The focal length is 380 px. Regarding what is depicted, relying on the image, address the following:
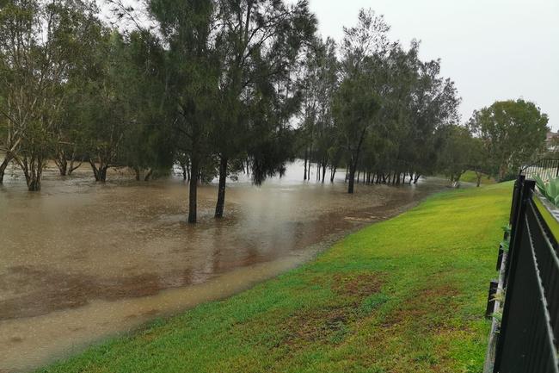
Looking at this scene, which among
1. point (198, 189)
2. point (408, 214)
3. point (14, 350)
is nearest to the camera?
point (14, 350)

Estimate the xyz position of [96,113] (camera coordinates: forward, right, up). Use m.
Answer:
(26.62, -12.84, 5.13)

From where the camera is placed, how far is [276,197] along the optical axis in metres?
30.1

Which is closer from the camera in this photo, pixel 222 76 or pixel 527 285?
pixel 527 285

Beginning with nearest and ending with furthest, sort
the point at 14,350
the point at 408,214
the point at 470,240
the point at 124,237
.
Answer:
1. the point at 14,350
2. the point at 470,240
3. the point at 124,237
4. the point at 408,214

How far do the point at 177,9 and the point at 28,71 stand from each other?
15.5m

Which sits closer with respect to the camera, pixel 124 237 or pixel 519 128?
pixel 124 237

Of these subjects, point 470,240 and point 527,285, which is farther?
point 470,240

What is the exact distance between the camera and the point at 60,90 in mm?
27172

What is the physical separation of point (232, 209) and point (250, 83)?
8000mm

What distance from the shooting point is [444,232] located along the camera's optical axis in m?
12.8

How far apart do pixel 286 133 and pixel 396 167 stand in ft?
93.1

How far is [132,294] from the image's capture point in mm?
9570

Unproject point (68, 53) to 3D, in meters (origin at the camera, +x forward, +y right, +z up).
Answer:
(25.88, -14.41, 9.04)

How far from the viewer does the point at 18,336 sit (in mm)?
7285

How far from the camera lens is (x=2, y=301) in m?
8.81

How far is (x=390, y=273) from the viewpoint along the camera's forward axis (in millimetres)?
8797

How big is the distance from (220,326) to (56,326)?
3.58 meters

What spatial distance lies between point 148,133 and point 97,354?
11.8 meters

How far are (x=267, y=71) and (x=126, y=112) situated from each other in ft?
38.5

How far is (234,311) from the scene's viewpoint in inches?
309

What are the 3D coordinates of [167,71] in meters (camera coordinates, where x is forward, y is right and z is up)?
(16.19, -4.79, 4.92)

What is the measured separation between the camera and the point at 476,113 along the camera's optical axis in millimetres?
53875
